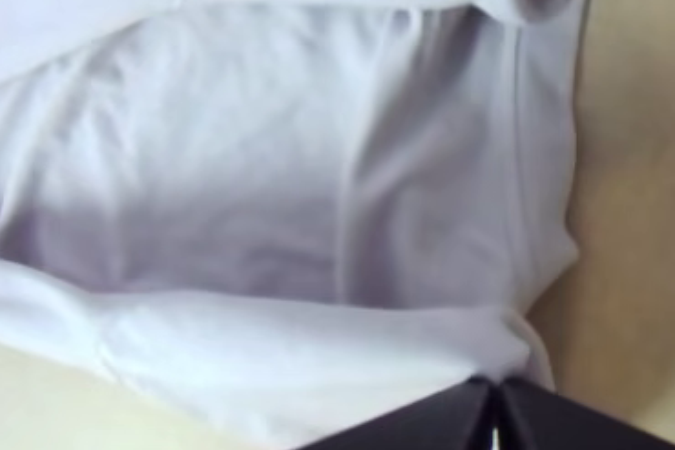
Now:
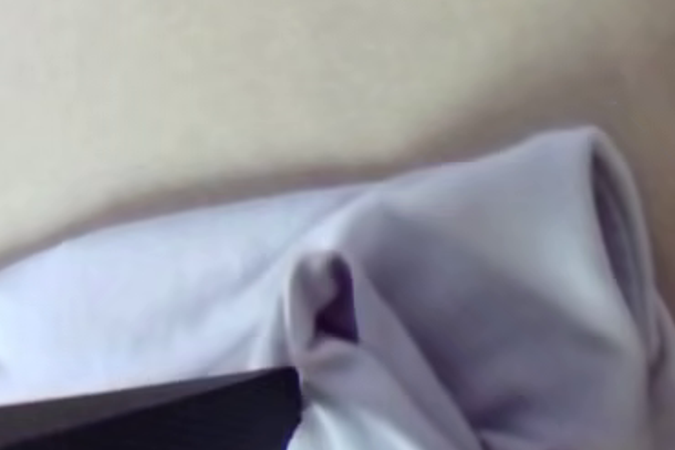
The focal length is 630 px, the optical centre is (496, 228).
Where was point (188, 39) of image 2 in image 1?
out of view
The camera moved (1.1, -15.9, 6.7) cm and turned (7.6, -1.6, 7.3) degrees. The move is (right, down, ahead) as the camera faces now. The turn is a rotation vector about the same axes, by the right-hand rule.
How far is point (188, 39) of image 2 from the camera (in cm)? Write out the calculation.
Same point in image 1: out of view, so can't triangulate
Estimated depth: about 15.2 cm
